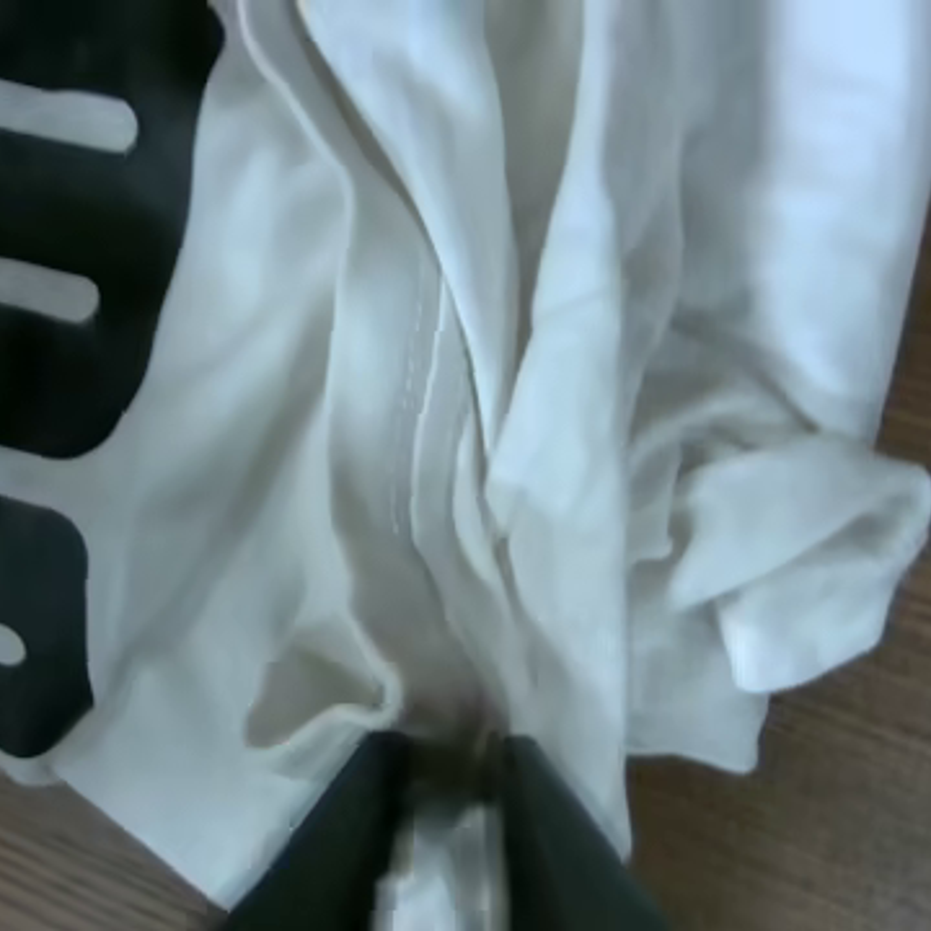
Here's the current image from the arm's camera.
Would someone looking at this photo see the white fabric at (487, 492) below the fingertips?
No.
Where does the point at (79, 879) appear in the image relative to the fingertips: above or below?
Below.
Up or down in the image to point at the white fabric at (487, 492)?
Up.
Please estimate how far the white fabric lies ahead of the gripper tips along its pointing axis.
1.7 in.
